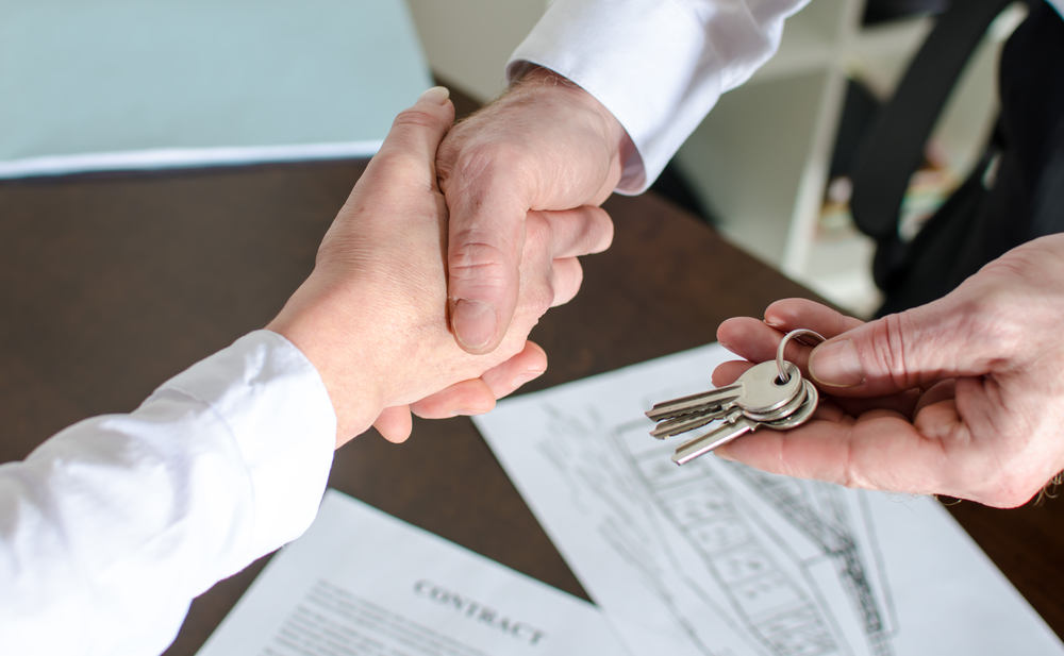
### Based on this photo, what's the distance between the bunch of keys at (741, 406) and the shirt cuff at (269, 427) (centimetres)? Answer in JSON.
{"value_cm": 15.8}

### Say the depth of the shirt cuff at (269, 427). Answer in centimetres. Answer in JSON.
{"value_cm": 28.0}

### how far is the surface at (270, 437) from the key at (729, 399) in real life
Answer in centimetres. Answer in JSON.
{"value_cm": 15.6}

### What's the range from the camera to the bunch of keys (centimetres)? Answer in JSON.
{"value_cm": 29.3}

